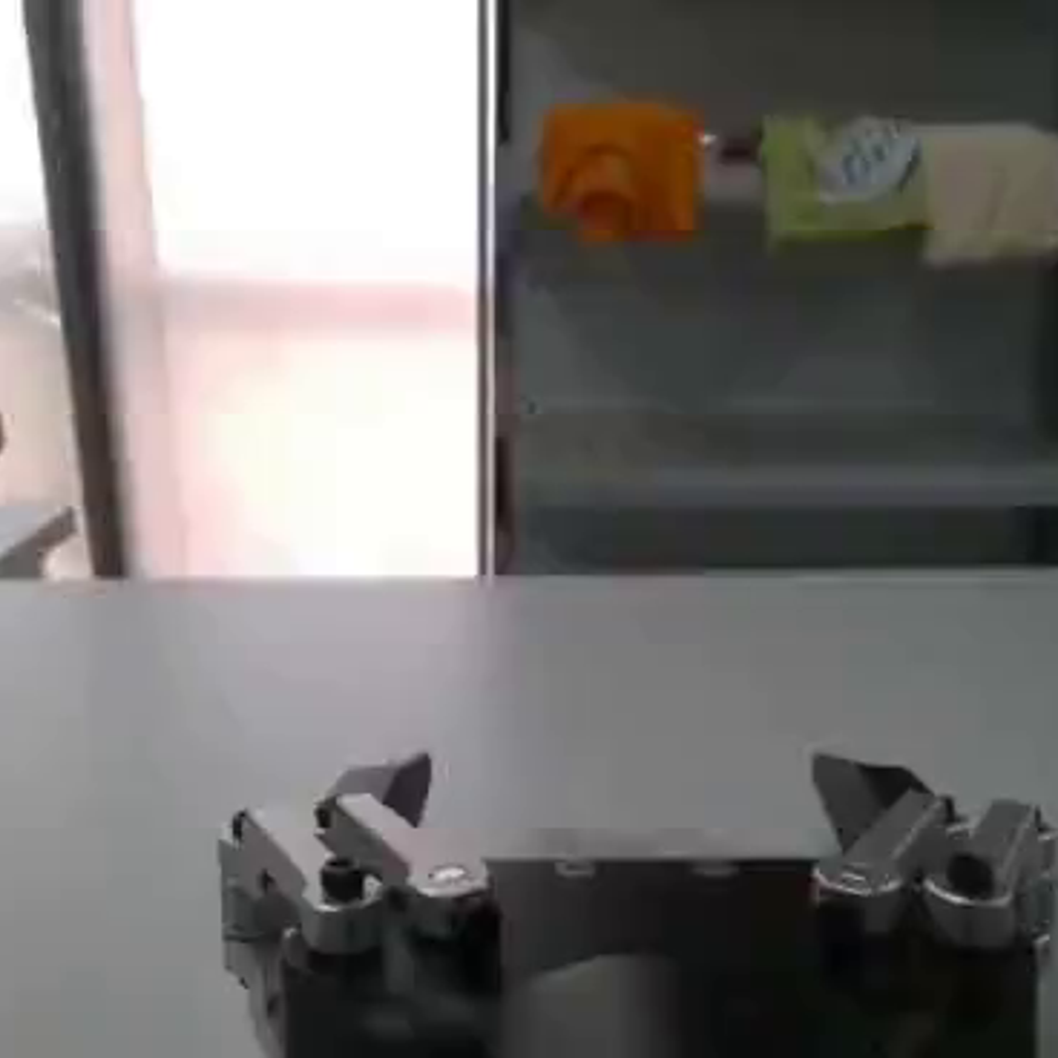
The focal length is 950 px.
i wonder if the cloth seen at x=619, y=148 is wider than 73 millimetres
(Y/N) Y
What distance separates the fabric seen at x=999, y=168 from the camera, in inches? 43.9 inches
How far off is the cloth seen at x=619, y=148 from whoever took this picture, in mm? 1052 millimetres
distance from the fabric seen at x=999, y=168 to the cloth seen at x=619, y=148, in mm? 457 millimetres
